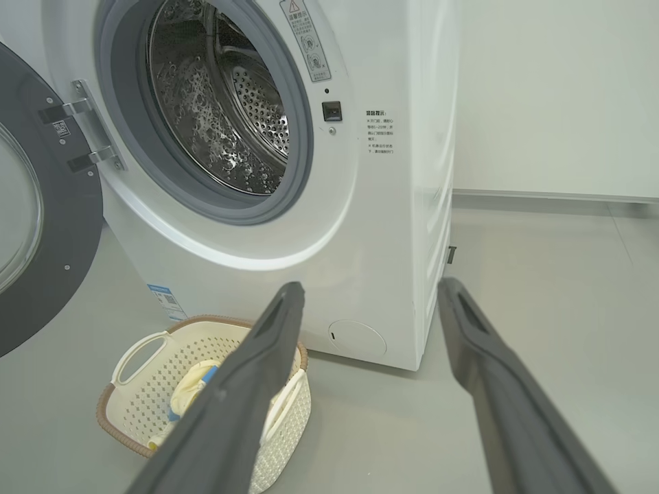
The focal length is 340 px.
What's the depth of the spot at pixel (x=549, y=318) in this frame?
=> 0.644 m.
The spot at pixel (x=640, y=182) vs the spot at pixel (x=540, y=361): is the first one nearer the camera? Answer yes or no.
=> No.
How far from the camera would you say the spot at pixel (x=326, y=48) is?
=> 0.345 m.
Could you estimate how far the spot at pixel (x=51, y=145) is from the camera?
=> 0.496 m.
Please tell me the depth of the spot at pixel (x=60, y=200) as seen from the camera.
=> 0.516 m.
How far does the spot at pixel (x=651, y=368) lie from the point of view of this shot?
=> 0.516 m.
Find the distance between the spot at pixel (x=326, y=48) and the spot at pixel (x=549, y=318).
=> 0.641 m.
